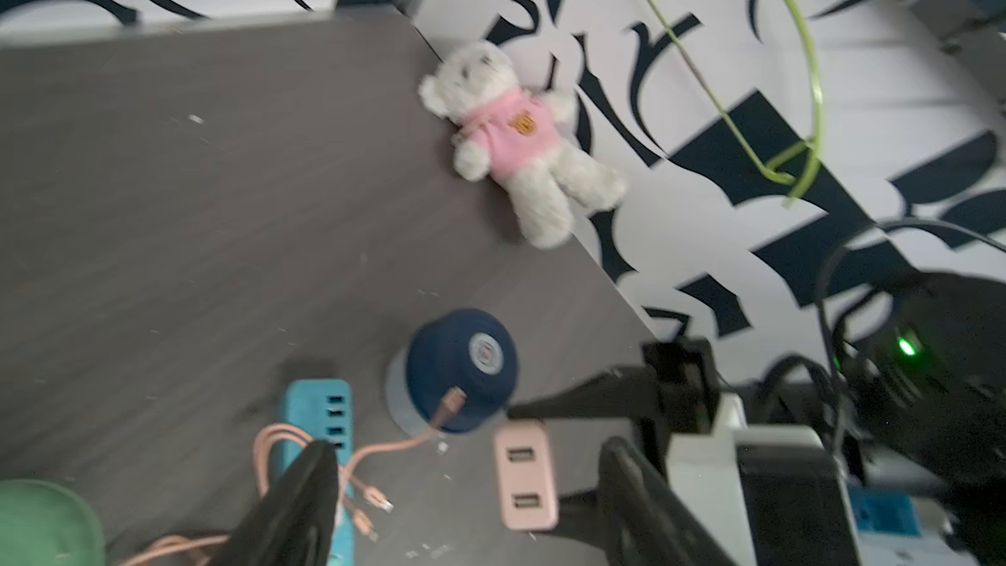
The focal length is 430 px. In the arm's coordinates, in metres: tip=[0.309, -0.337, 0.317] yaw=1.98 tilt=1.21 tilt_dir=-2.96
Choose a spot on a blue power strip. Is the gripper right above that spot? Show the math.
Blue power strip: at (316, 402)
Spot straight below the gripper: (237, 554)
Error right in the picture: about 0.026 m
Error up in the picture: about 0.089 m
Picture right, in the arm's axes = (cos(yaw), sin(yaw)) = (cos(1.98), sin(1.98)) = (-0.398, 0.917)
Picture up, in the arm's axes = (-sin(yaw), cos(yaw)) = (-0.917, -0.398)
Move = error right * picture right + error up * picture up = 0.026 * (-0.398, 0.917) + 0.089 * (-0.917, -0.398) = (-0.092, -0.012) m
Goal = tip + move = (0.309, -0.337) + (-0.092, -0.012) = (0.217, -0.349) m
Length of the move = sqrt((-0.092)^2 + (-0.012)^2) = 0.093 m
Lined up (within 0.02 m)? 0.093 >= 0.02, so no
